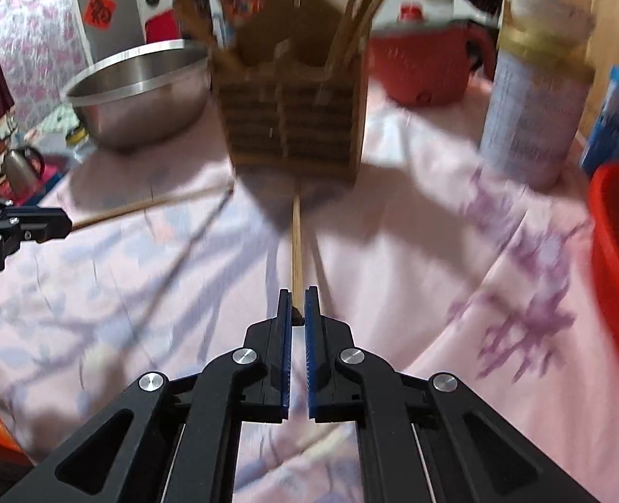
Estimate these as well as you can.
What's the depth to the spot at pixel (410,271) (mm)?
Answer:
approximately 227 mm
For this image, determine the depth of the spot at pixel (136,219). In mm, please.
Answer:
approximately 281 mm
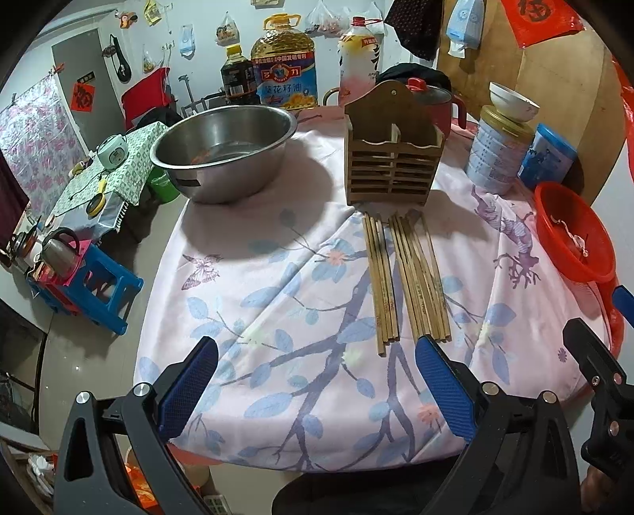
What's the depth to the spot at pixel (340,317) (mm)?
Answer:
approximately 289 mm
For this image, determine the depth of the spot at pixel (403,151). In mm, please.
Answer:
approximately 305 mm
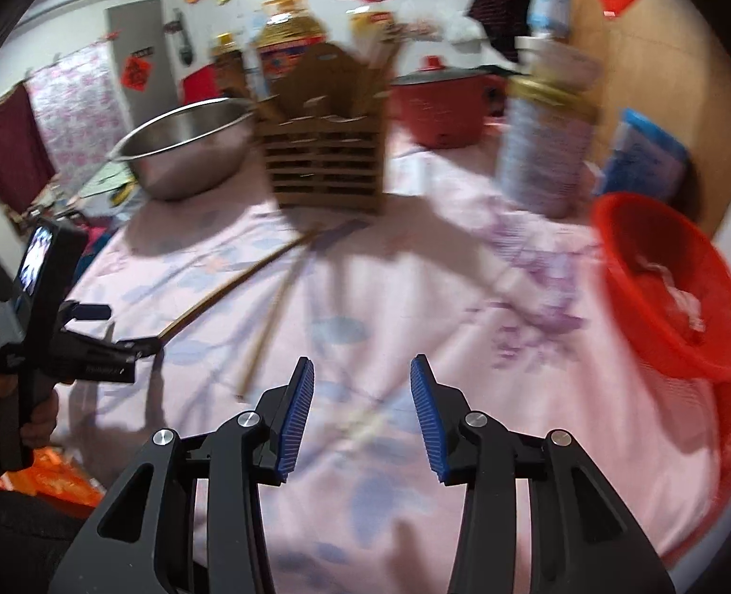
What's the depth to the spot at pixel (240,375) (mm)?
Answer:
approximately 210 mm
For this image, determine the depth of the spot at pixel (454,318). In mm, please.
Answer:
approximately 238 mm
